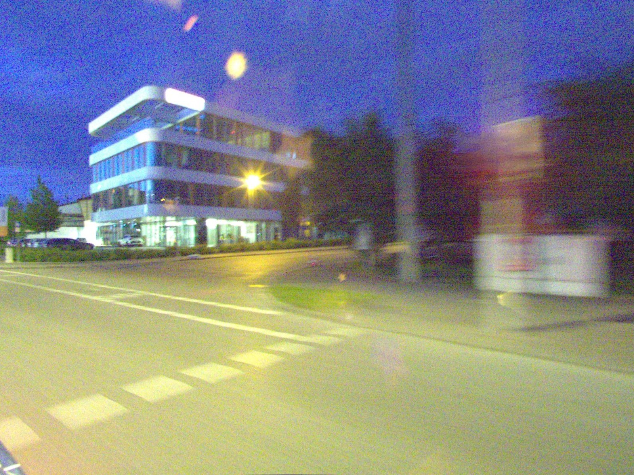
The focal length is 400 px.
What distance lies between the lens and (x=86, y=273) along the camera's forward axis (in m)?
24.4

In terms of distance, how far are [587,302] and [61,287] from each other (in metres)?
19.6

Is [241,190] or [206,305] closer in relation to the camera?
[206,305]

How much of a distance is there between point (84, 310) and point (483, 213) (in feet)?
46.4

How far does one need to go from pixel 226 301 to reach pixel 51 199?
149 feet

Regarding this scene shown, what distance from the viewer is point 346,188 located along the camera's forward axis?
17.0 metres

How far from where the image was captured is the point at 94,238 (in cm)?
6545

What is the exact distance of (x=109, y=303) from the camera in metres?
12.1

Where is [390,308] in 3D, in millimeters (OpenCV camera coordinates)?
(1727, 1639, 9560)

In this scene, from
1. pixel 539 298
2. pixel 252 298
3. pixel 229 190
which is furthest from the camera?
pixel 229 190

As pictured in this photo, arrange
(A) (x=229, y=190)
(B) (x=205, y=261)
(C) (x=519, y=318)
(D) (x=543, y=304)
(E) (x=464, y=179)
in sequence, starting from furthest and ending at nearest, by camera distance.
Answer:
(A) (x=229, y=190) → (B) (x=205, y=261) → (E) (x=464, y=179) → (D) (x=543, y=304) → (C) (x=519, y=318)

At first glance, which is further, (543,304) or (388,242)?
(388,242)

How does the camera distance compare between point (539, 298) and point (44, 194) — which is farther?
point (44, 194)

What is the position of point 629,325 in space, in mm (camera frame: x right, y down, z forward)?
(5522, 1519, 7371)

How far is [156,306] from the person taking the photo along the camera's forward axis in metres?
11.4

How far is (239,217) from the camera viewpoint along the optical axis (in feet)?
147

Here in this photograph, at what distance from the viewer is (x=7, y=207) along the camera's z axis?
197ft

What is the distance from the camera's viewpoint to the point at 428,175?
1593cm

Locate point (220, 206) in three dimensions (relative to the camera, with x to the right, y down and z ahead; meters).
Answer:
(-12.33, -3.87, 50.00)

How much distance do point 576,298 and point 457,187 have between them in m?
7.32

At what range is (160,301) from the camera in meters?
12.7

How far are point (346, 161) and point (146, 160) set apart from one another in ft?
88.6

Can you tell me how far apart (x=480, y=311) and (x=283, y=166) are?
44.2 metres
